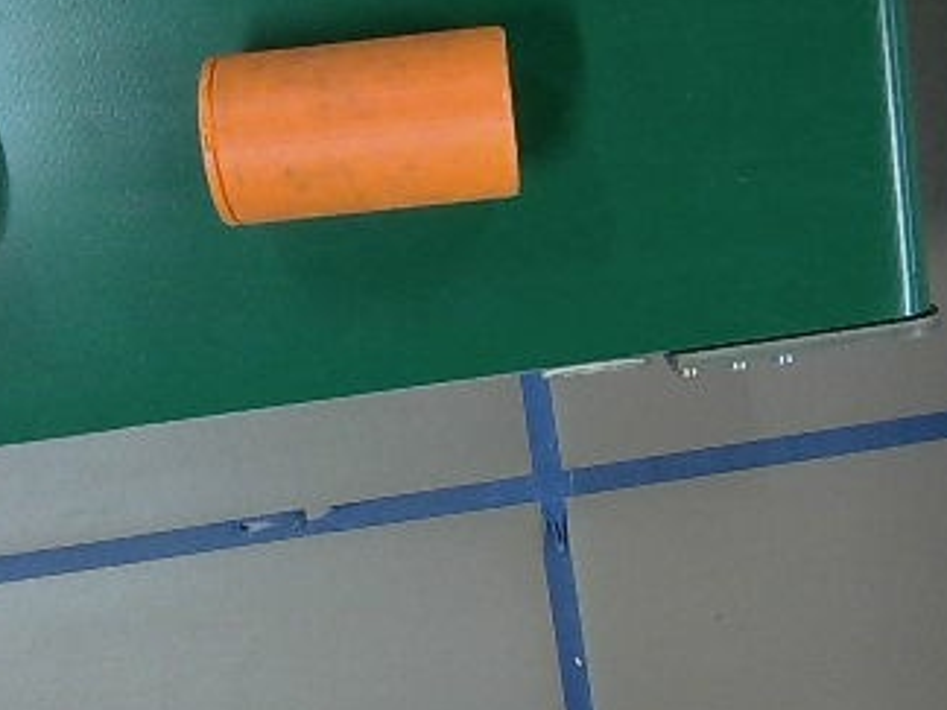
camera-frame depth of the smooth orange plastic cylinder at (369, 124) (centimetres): 35.4
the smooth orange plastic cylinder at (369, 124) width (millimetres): 46
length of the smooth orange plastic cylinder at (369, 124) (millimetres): 81
